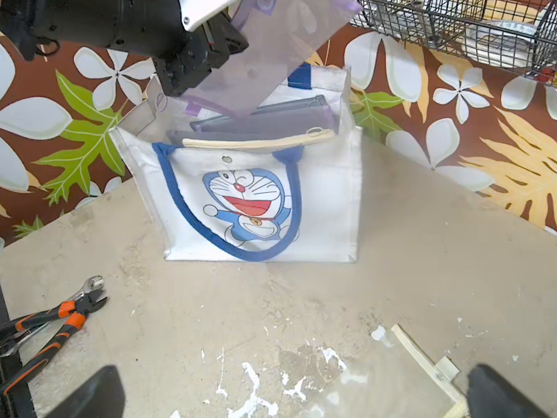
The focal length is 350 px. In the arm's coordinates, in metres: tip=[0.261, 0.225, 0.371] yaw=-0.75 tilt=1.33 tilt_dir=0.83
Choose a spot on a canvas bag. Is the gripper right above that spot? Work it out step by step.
Canvas bag: pixel (297, 223)
Spot straight below the gripper: below the picture
Offset right in the picture ≈ -0.012 m
Offset up in the picture ≈ 0.269 m
Picture right, in the arm's axes = (cos(yaw), sin(yaw)) = (cos(-0.75), sin(-0.75)) = (0.732, -0.682)
Picture up, in the arm's axes = (-sin(yaw), cos(yaw)) = (0.682, 0.732)
Move = offset right · picture right + offset up · picture up = -0.012 · (0.732, -0.682) + 0.269 · (0.682, 0.732) = (0.175, 0.205) m
Goal = tip + move = (0.261, 0.225) + (0.175, 0.205) = (0.436, 0.430) m
Distance to move = √(0.175² + 0.205²) = 0.270 m
Lined up (within 0.02 m)? 0.270 ≥ 0.02, so no
